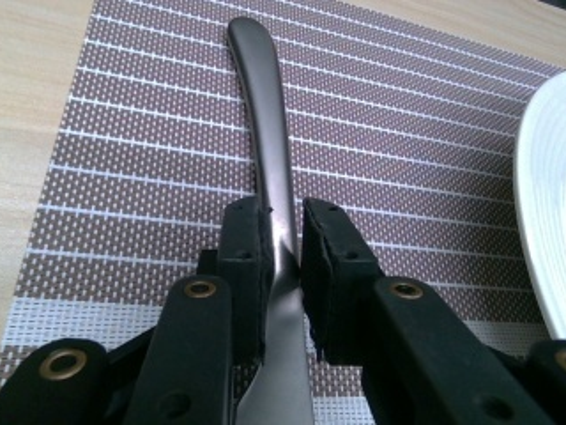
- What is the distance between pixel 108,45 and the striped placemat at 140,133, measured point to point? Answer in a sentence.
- The straight-line distance between pixel 108,45 and the striped placemat at 140,133 is 3.8 cm.
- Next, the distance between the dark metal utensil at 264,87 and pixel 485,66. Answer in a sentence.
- The segment joining the dark metal utensil at 264,87 and pixel 485,66 has a length of 14.5 cm.
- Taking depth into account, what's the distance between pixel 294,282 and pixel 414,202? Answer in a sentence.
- Taking depth into account, pixel 294,282 and pixel 414,202 are 7.4 cm apart.
